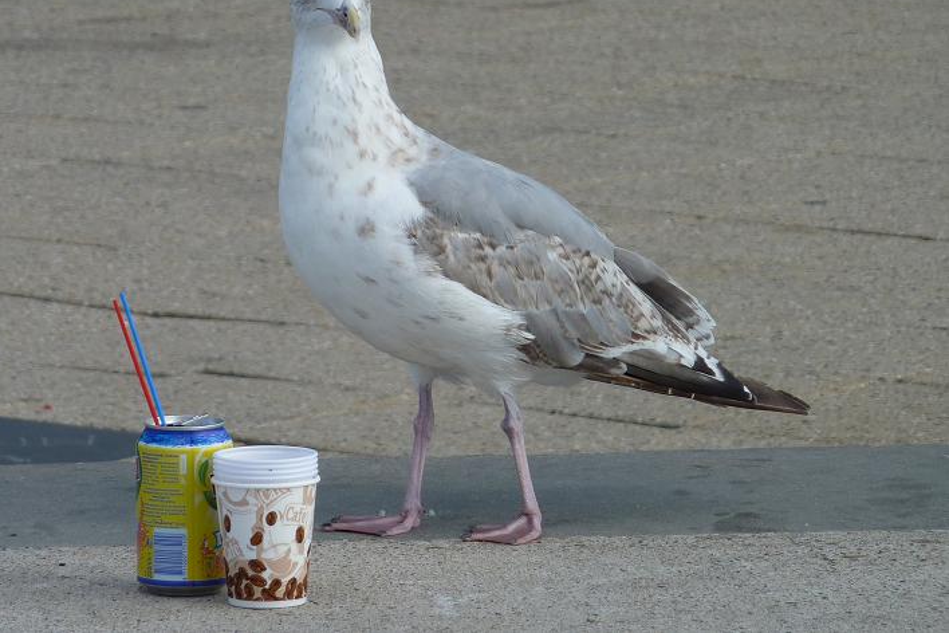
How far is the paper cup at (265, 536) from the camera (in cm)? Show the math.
Opposite edges: (265, 444), (265, 609)
Physical size ≈ 29.6 cm
Size in pixels = 609 - 444 = 165 px
Focal length ≈ 2070 px
Depth = focal length · physical size / size in pixels = 2070 · 29.6 / 165 = 371.3 cm
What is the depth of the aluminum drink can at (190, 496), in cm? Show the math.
Opposite edges: (184, 415), (176, 594)
Physical size ≈ 33.0 cm
Size in pixels = √((184 - 176)² + (594 - 415)²) = 179 px
Depth = focal length · physical size / size in pixels = 2070 · 33.0 / 179 = 381.6 cm
